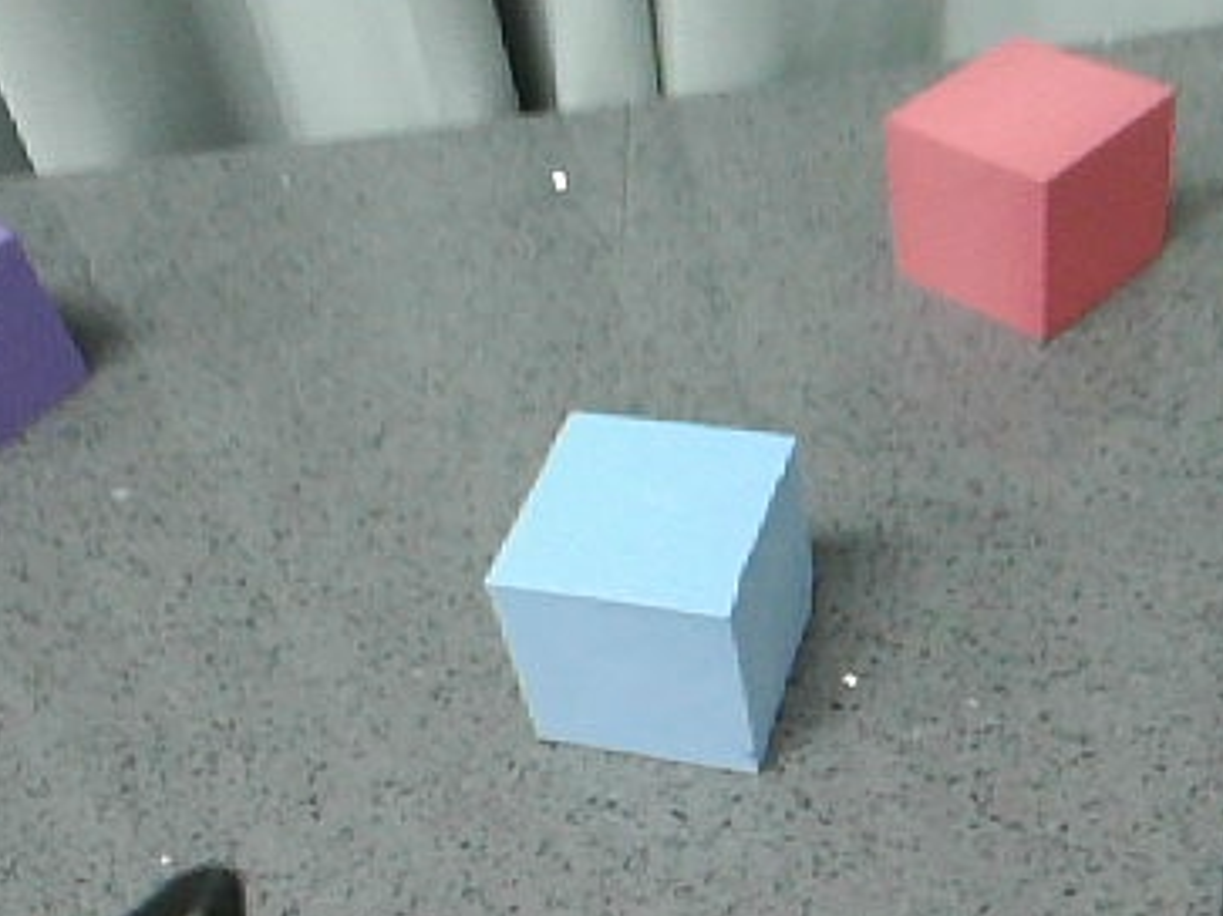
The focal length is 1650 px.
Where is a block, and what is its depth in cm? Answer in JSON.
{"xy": [1036, 159], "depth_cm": 47.5}
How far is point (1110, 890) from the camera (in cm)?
37.3
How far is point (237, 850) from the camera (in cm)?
41.2
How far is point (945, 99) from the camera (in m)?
0.505
